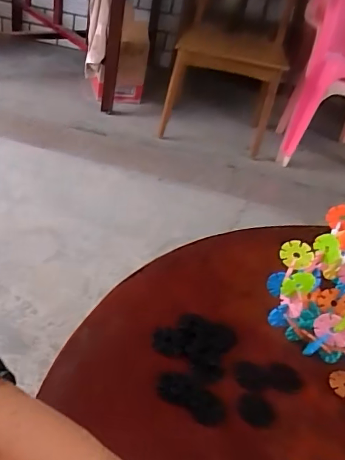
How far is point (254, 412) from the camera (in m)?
0.398
